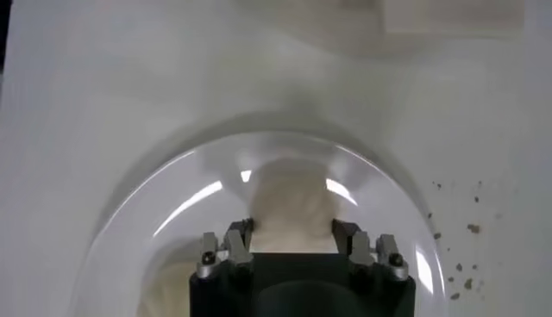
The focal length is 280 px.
quick q: the spot at [517, 201] farther from cam than the spot at [378, 193]?
[A] No
[B] Yes
B

What depth does the camera see the spot at [200, 181] at?
[A] 608mm
[B] 378mm
[C] 235mm
[D] 979mm
C

Looking at this photo, what's the depth of the baozi near [291, 207]?
[A] 264mm
[B] 410mm
A

By what amount is the spot at [492, 50] deeper than the spot at [210, 276]?
[A] 273mm
[B] 989mm
[C] 143mm
[D] 520mm
C

I'd like to know the distance between the baozi near [291, 207] and the spot at [200, 181].
[A] 143mm
[B] 53mm
[C] 87mm
C

distance camera the spot at [40, 291]
[A] 39mm
[B] 129mm
[C] 237mm
[D] 71mm
C

